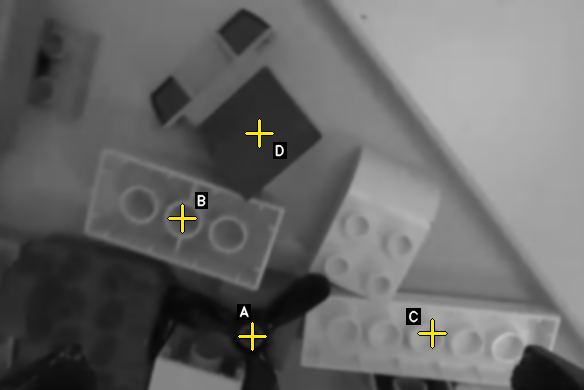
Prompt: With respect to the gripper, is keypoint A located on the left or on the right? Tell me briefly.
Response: left

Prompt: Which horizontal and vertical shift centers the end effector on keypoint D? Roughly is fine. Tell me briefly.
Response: About 1 cm to the left and 3 cm up.

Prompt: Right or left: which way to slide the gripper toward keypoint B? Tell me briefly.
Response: It's left for keypoint B.

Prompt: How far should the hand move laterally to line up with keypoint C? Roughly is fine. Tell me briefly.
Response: Roughly 5 cm to the right for keypoint C.

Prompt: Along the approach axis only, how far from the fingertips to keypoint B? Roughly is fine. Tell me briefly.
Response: 7 cm.

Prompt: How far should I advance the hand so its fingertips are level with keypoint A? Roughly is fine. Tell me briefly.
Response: 6 cm along the approach axis.

